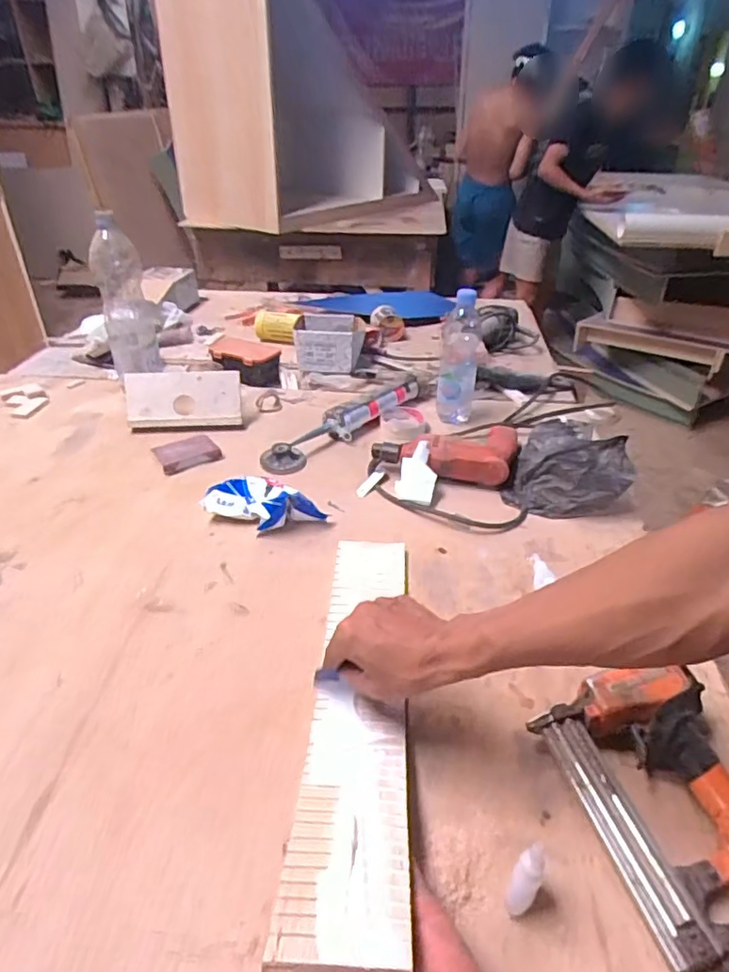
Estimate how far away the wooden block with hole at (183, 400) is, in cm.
103.6
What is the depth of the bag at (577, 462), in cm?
90.2
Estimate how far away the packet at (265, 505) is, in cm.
84.2
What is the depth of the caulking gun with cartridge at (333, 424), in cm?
103.0
